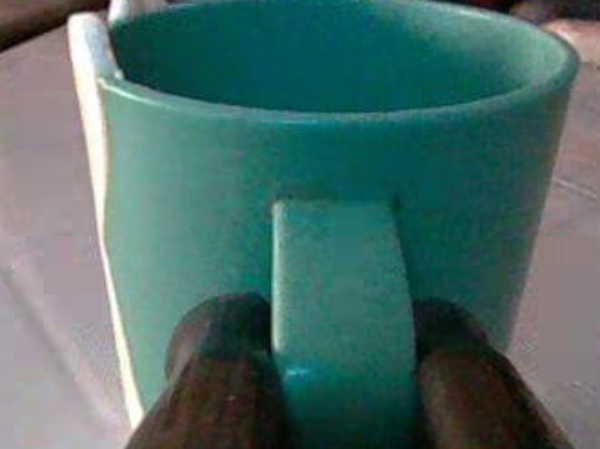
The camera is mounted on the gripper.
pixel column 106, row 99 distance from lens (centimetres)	10.3
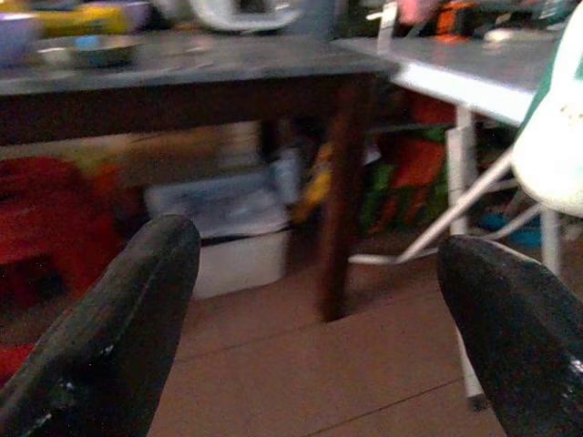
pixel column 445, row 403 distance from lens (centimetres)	86.5
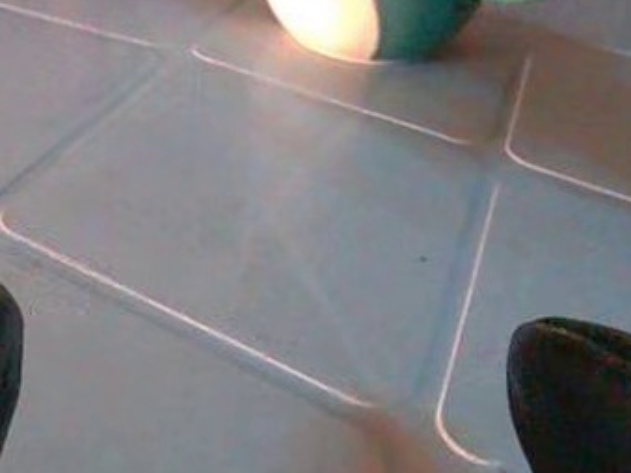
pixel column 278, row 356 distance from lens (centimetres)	14.2
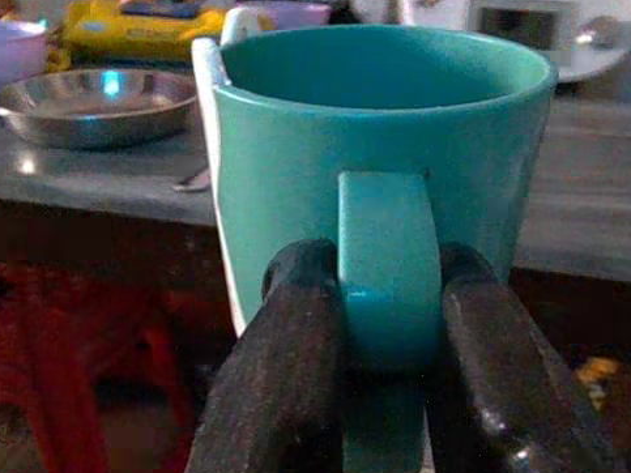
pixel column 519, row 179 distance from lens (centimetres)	11.1
